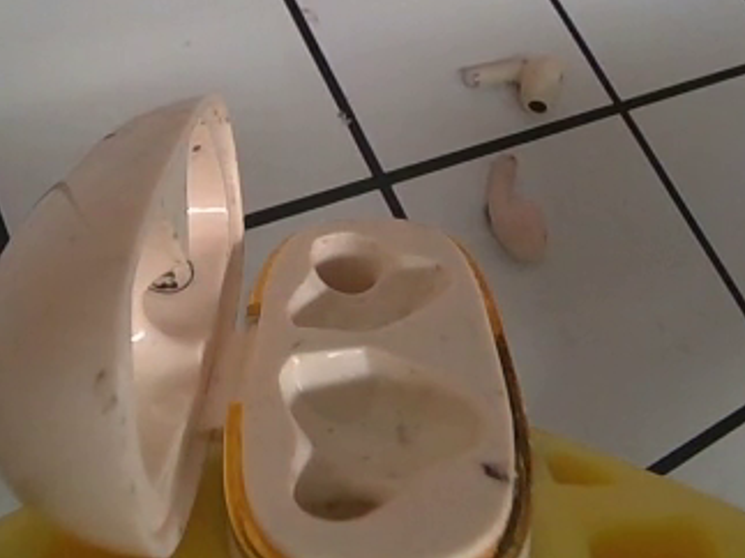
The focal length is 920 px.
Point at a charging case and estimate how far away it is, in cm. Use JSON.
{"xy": [363, 390], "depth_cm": 7.6}
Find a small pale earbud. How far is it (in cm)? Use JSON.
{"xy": [536, 74], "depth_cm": 29.2}
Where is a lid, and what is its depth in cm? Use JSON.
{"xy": [107, 321], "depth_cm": 5.8}
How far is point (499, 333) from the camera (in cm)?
8.1
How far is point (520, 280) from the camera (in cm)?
25.5
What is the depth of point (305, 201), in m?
0.240
